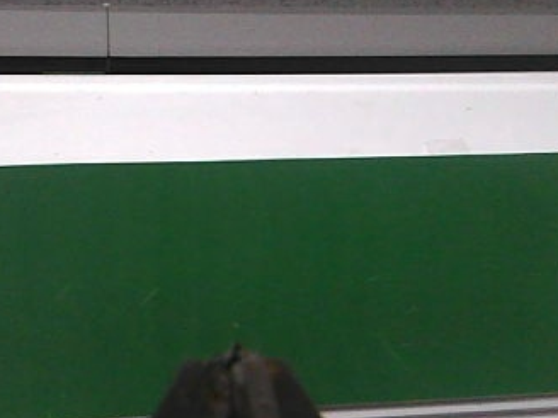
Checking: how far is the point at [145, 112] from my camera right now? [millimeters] 555 millimeters
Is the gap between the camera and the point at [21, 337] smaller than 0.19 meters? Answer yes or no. no
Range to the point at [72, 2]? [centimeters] 53.4 centimeters
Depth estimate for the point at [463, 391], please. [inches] 13.8 inches
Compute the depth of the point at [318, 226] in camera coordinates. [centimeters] 40.6 centimeters
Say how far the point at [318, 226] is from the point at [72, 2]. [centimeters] 24.4 centimeters
